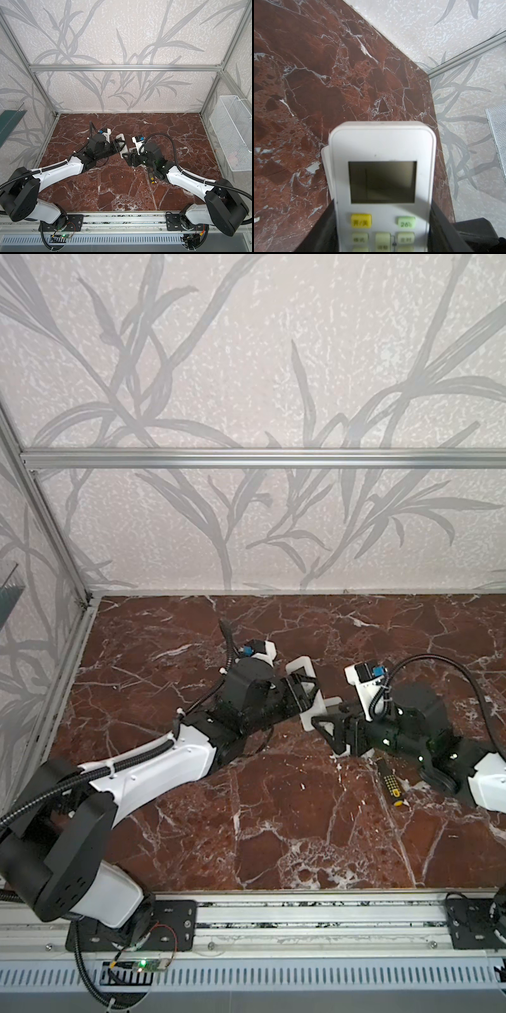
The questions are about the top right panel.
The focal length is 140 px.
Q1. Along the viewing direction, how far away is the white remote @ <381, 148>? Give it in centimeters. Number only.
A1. 7.1

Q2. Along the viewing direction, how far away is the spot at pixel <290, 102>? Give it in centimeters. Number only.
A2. 21.6

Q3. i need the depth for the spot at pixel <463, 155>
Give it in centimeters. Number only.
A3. 61.7

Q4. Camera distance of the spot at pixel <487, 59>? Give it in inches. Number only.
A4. 23.1

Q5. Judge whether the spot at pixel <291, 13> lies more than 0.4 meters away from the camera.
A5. No.

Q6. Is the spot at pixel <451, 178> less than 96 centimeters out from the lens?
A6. Yes.

